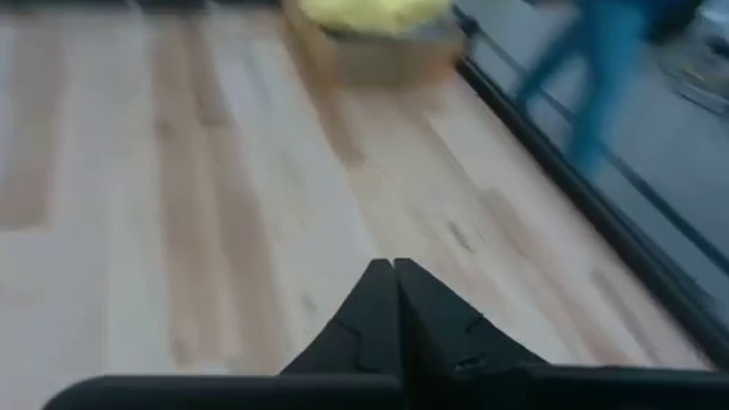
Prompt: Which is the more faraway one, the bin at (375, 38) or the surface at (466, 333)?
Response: the bin at (375, 38)

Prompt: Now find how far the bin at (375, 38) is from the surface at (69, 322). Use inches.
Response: 16.1 in

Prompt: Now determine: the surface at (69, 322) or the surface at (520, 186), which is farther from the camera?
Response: the surface at (520, 186)

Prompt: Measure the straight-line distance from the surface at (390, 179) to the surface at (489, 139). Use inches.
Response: 5.9 in

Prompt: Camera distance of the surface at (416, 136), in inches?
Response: 21.2 in

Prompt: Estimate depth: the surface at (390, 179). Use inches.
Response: 18.9 in

